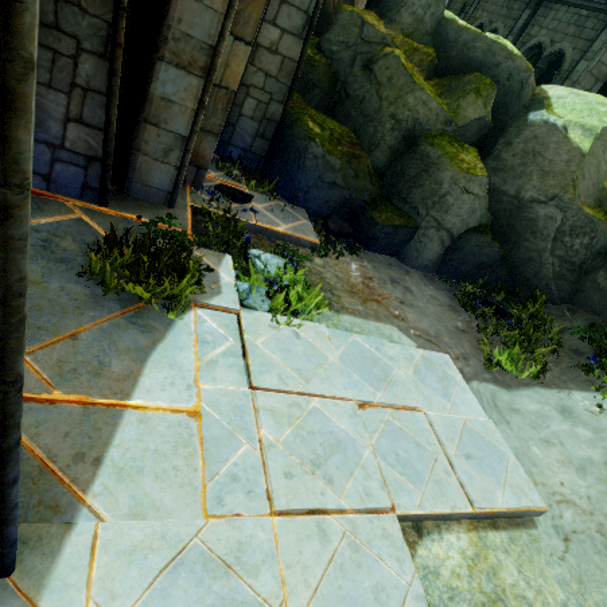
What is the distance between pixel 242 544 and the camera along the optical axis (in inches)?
114

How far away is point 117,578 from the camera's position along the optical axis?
2.46 meters

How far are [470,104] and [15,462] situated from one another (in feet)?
29.5

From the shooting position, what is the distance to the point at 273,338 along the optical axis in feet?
15.4

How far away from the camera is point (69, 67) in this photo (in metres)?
4.19

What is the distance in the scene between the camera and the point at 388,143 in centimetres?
822

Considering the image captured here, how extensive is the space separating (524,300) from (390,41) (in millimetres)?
5755

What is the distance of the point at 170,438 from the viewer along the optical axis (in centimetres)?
326

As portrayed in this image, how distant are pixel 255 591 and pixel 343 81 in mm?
9103

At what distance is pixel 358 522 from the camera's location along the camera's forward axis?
3448 mm

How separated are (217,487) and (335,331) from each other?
8.72ft

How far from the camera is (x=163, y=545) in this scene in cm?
268

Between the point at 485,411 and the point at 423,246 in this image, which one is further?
the point at 423,246

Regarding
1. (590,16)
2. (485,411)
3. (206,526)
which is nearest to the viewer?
(206,526)

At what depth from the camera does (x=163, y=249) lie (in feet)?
15.3

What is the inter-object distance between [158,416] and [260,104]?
631 centimetres

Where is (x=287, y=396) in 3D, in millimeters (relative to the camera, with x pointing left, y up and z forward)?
(152, -881, 4111)

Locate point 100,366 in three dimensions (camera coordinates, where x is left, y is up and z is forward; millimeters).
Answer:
(1615, -501, 3455)

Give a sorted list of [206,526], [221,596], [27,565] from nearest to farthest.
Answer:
[27,565] → [221,596] → [206,526]

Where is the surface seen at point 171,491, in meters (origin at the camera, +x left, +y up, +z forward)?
(0.90, -1.28, 2.96)

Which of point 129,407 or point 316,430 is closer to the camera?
point 129,407

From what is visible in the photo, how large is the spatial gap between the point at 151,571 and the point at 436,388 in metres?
4.00

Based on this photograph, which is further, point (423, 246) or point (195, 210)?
point (423, 246)
